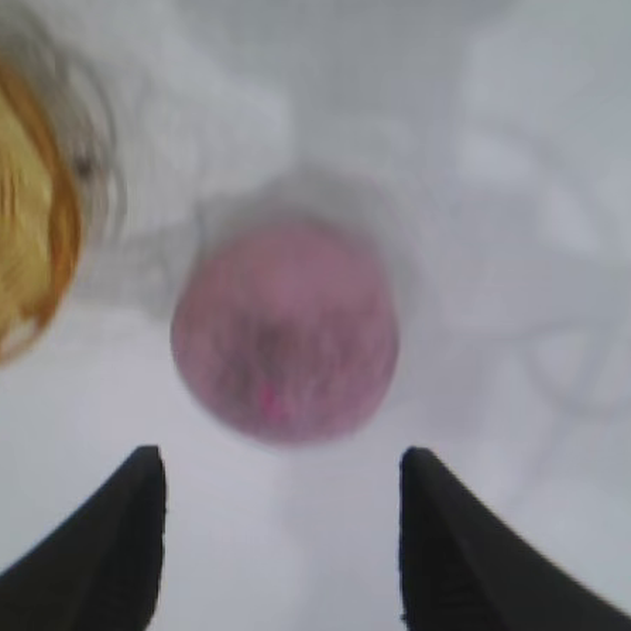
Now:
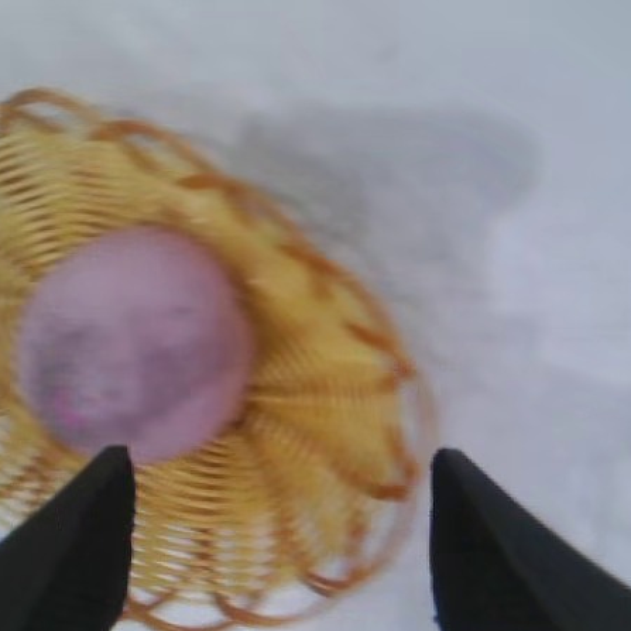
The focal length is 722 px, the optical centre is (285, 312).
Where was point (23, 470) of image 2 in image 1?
out of view
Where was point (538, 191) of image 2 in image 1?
out of view
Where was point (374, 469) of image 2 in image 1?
[39, 190]
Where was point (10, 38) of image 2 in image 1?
out of view
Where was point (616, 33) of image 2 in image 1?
out of view
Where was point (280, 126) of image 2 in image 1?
out of view
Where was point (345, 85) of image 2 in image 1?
out of view
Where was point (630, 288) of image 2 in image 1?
out of view
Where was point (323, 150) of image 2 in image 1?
out of view
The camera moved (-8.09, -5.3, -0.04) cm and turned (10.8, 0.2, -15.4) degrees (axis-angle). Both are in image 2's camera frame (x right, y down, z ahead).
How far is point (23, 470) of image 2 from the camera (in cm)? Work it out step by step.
In image 1: out of view, so can't triangulate
Estimated depth ≈ 21.1 cm
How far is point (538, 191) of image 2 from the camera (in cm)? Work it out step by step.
In image 1: out of view, so can't triangulate
Estimated depth ≈ 20.4 cm
